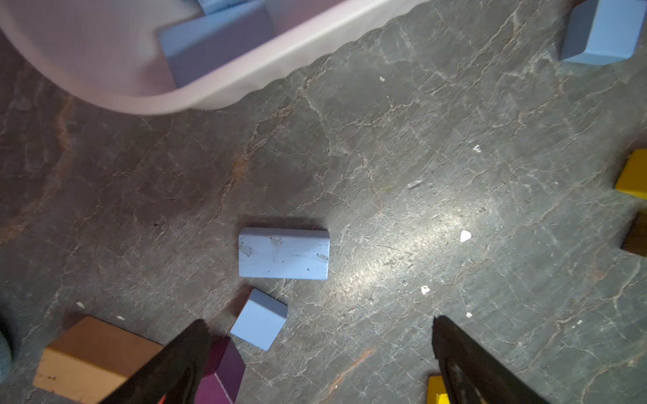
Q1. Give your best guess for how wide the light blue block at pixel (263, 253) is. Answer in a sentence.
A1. Edge to edge, the light blue block at pixel (263, 253) spans 3.1 cm.

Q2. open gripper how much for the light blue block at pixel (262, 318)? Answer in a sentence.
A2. For the light blue block at pixel (262, 318), the width is 3.0 cm.

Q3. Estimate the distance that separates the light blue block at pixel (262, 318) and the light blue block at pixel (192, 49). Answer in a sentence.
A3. In the real scene, the light blue block at pixel (262, 318) and the light blue block at pixel (192, 49) are separated by 16.1 cm, point to point.

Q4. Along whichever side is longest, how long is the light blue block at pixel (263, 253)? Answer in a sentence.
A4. The physical length of the light blue block at pixel (263, 253) comes to roughly 5.9 cm.

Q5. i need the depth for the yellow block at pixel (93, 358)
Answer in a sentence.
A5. The distance between the camera and the yellow block at pixel (93, 358) comes out to 14.8 cm.

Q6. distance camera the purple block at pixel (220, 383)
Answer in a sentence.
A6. In camera coordinates, the purple block at pixel (220, 383) has a depth of 15.1 cm.

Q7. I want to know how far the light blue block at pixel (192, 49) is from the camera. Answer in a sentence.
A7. The depth of the light blue block at pixel (192, 49) is 12.3 cm.

